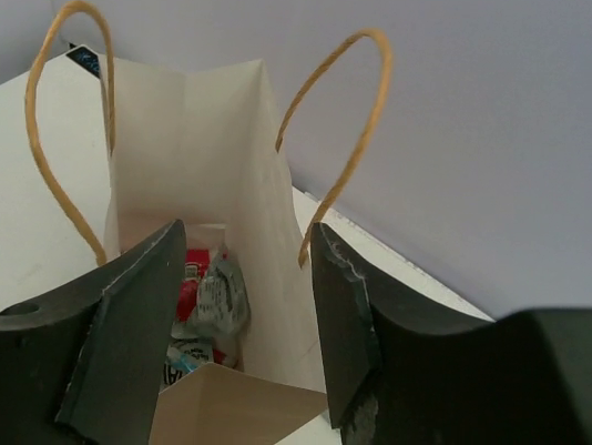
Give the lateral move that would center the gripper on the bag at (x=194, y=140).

4.9 centimetres left.

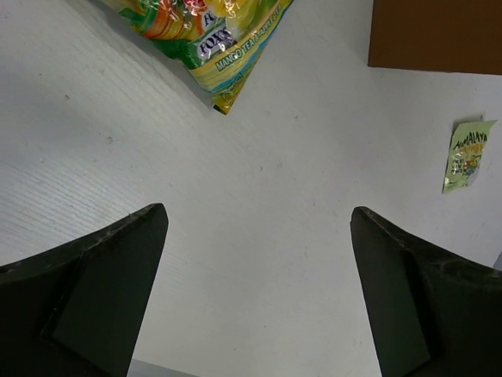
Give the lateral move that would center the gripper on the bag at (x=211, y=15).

3.0 centimetres left.

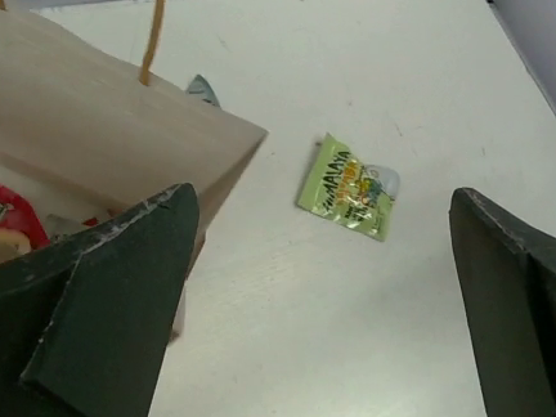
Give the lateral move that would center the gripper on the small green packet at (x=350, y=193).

1.6 centimetres right.

